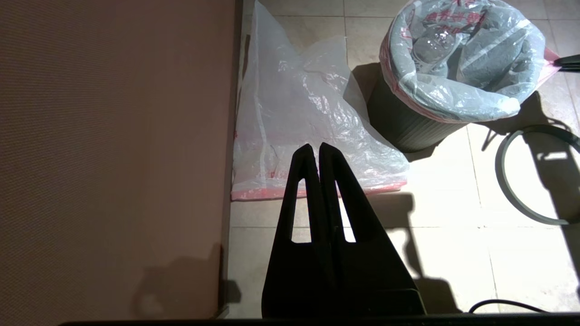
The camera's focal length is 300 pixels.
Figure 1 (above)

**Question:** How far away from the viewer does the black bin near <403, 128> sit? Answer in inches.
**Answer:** 25.1 inches

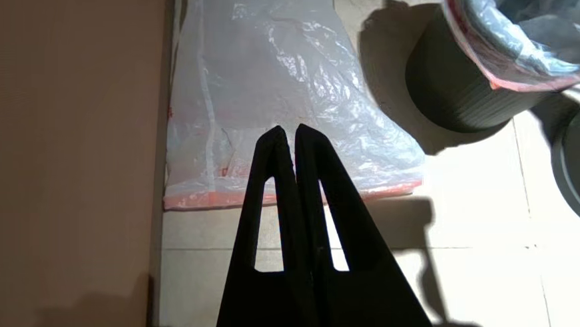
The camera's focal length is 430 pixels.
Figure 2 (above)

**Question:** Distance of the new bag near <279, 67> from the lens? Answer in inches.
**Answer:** 25.6 inches

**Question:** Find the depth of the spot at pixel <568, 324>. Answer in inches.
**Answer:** 28.5 inches

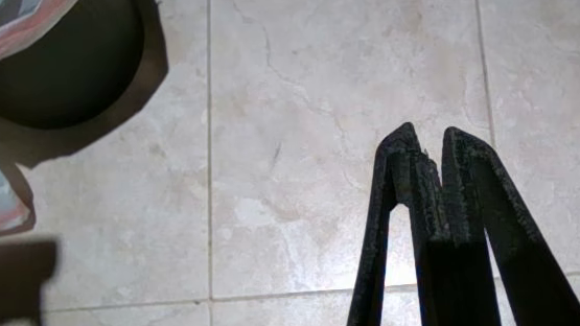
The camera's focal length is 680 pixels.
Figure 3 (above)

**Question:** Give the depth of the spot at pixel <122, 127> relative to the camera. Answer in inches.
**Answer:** 30.6 inches

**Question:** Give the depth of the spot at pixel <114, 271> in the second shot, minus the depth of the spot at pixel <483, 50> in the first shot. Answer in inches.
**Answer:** -4.0 inches

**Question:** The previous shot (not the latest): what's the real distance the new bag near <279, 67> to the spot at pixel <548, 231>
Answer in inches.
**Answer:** 20.3 inches

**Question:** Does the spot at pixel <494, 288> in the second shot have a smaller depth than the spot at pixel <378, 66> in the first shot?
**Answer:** yep

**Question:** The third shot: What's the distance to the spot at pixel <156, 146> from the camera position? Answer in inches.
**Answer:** 30.1 inches

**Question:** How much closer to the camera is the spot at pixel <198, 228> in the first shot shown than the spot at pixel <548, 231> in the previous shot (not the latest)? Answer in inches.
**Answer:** 11.4 inches

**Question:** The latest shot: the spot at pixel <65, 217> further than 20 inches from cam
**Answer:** yep

